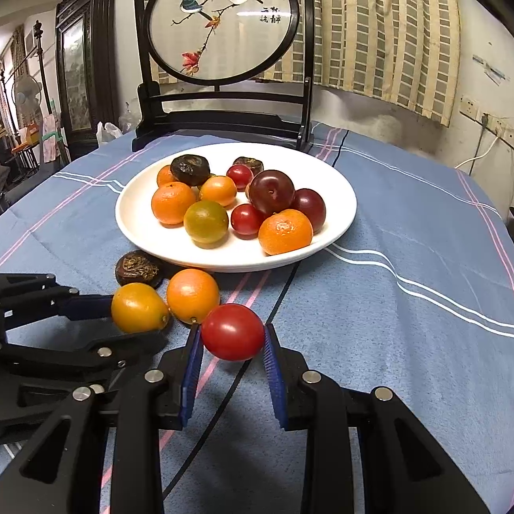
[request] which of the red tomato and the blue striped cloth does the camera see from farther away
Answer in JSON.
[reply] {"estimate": "blue striped cloth"}
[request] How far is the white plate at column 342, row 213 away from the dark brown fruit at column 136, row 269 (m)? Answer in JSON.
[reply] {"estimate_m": 0.191}
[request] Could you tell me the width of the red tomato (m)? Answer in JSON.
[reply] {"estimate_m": 0.030}
